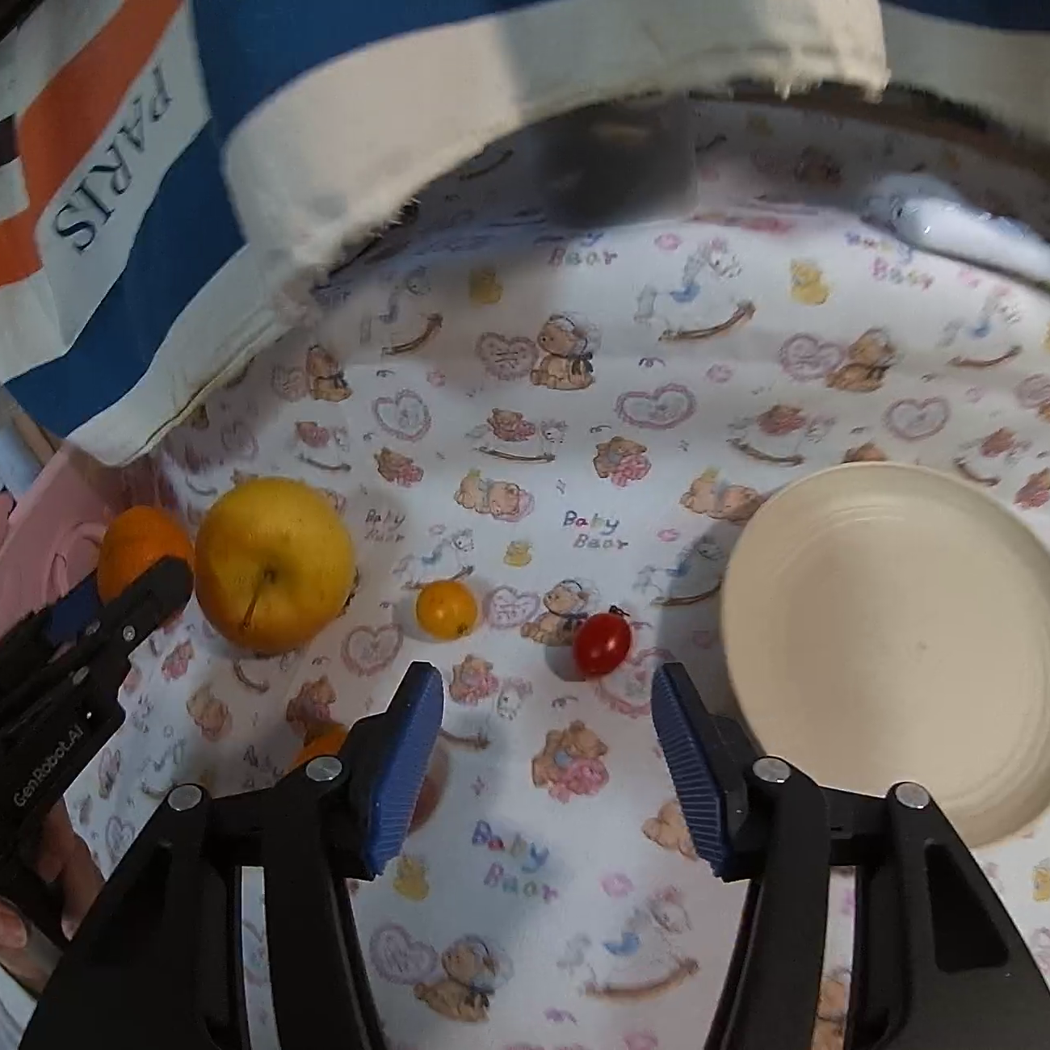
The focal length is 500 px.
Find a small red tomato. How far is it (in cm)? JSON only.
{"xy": [602, 643], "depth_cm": 19.7}
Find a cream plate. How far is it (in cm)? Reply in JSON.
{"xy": [903, 632], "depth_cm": 17.4}
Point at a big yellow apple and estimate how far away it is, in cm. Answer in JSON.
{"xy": [275, 552], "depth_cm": 20.5}
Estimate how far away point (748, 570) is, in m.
0.196
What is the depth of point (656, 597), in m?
0.226
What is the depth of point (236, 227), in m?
0.140
